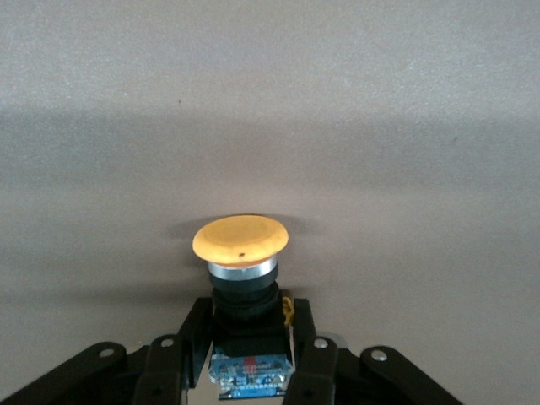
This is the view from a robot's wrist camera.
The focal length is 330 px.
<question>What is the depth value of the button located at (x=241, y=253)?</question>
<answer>approximately 123 mm</answer>
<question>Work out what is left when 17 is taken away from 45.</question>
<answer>28</answer>
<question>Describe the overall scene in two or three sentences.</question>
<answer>A black two-sided gripper reaches in from the bottom of the view, with a yellow mushroom-shaped push button on a black body between its sides. A blue patterned piece with some red on it sits below the button. The background is a plain, greyish surface with soft shadows.</answer>
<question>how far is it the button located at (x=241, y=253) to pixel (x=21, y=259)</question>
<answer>approximately 110 mm</answer>
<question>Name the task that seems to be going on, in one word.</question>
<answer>Grasping</answer>
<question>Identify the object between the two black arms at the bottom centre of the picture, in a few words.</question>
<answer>A yellow mushroom-head push button</answer>
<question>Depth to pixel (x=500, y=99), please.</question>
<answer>approximately 143 mm</answer>
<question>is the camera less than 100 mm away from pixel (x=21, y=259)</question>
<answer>no</answer>
